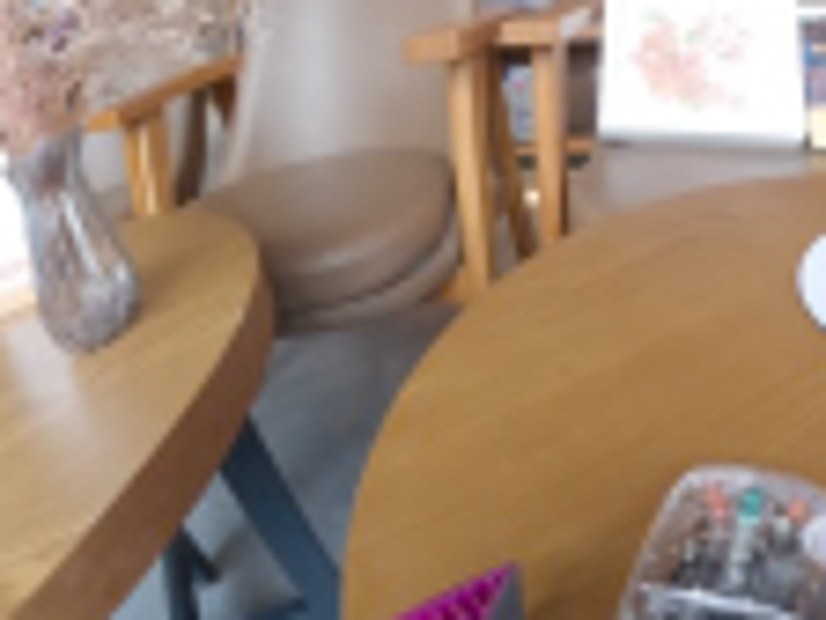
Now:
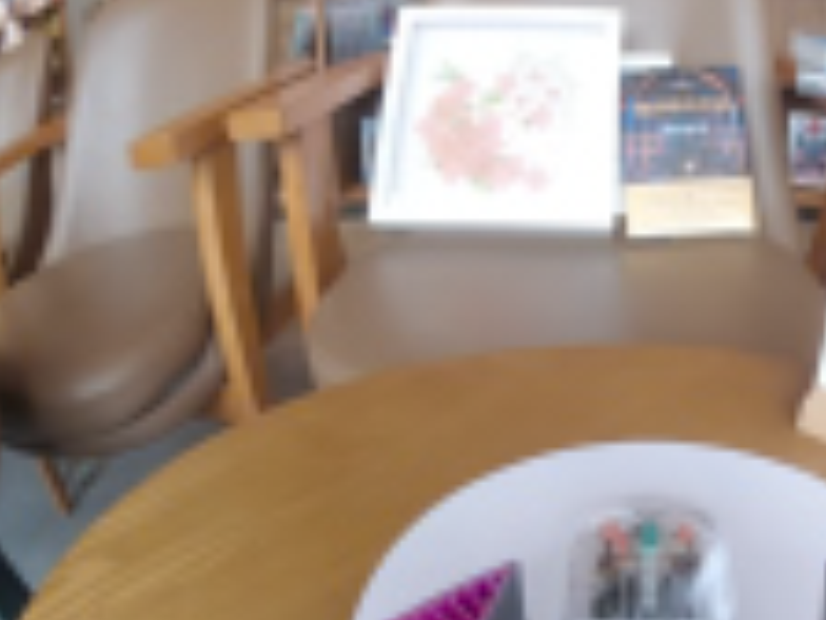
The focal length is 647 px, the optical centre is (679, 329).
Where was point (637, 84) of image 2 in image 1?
[811, 30]
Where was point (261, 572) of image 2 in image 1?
[702, 275]
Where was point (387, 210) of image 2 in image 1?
[613, 122]
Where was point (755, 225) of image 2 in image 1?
out of view
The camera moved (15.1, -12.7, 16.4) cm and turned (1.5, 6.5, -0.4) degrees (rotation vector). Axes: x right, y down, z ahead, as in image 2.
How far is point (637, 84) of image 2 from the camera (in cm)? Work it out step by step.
Same point in image 1: (811, 30)
Lens distortion: too large to triangulate
Estimated depth: about 76.0 cm
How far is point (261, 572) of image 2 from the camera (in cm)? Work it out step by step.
Same point in image 1: (702, 275)
Lens distortion: too large to triangulate
Estimated depth: about 22.2 cm
